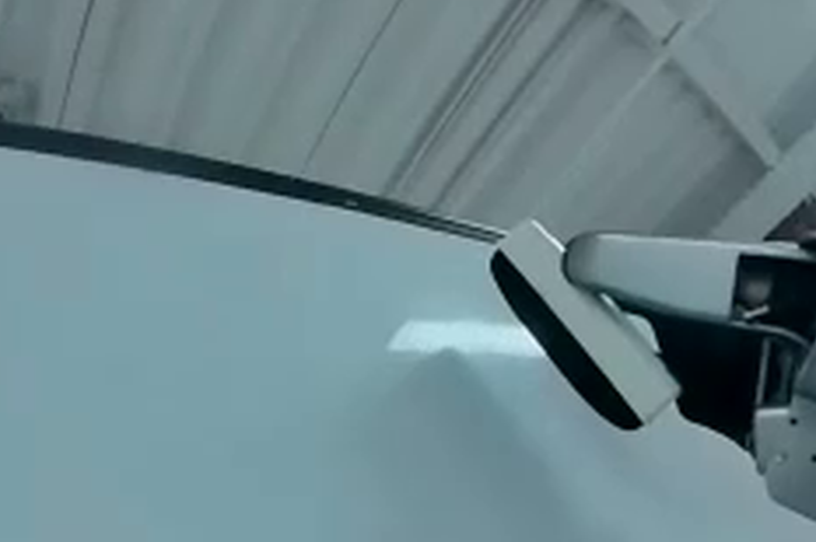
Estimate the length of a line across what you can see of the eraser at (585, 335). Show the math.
Actual size ≈ 10.8 cm
Edges: (498, 242), (658, 414)
Size in pixels = √((658 - 498)² + (414 - 242)²) = 235 px
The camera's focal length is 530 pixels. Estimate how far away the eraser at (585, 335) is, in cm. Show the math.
Distance = focal length × actual size / size in pixels = 530 × 10.8 / 235 = 24.4 cm
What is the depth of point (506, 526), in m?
0.215
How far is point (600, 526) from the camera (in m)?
0.246
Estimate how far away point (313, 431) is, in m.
0.193
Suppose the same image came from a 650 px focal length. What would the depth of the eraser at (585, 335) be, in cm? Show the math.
Distance = focal length × actual size / size in pixels = 650 × 10.8 / 235 = 29.9 cm
